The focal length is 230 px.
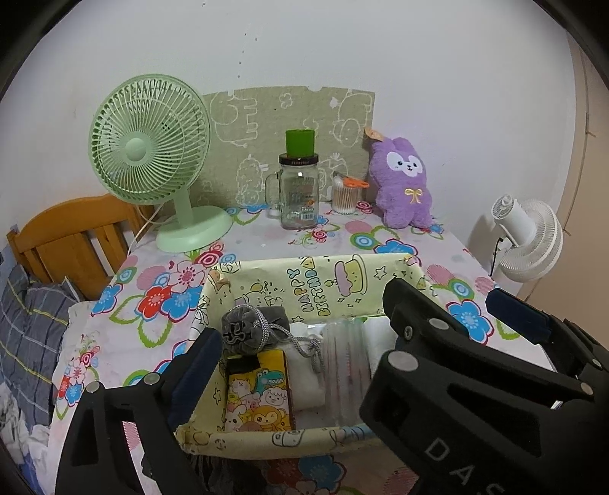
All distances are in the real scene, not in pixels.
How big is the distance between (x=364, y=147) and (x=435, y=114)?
22.6cm

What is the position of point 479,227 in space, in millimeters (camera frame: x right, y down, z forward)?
(622, -140, 673)

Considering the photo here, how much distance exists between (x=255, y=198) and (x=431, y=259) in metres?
0.42

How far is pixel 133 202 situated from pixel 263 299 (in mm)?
293

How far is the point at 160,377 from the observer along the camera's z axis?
6.7 cm

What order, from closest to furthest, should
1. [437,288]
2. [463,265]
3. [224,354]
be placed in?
1. [224,354]
2. [437,288]
3. [463,265]

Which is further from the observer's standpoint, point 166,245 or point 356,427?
point 166,245

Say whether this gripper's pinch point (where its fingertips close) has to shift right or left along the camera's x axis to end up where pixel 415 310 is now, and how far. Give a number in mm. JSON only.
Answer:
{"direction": "right", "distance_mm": 43}

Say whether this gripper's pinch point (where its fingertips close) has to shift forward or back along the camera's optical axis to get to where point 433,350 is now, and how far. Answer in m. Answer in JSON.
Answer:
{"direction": "back", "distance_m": 0.069}

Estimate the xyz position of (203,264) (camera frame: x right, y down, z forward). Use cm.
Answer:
(-17.4, -0.2, 36.5)

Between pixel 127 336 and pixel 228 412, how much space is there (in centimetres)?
20.8

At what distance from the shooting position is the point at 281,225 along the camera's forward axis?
0.46 m

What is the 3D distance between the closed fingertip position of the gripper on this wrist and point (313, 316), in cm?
11.5

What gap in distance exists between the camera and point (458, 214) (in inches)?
24.96

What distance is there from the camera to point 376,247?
15.87 inches

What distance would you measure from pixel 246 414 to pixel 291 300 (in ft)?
0.39

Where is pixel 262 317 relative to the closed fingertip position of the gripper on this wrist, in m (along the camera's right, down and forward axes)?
(-0.035, 0.006, 0.052)

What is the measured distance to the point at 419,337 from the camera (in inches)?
2.61

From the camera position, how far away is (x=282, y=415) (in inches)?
5.60

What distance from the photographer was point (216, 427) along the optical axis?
0.410 ft

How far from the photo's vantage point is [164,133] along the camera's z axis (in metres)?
0.23

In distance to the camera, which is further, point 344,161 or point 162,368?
point 344,161

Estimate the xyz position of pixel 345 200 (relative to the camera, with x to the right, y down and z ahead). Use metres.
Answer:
(0.084, -0.142, 0.489)

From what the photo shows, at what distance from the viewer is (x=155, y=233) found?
0.45 meters

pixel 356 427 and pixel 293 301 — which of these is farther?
pixel 293 301

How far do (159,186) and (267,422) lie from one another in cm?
33.7

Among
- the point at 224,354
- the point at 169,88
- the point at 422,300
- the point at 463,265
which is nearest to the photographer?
the point at 422,300
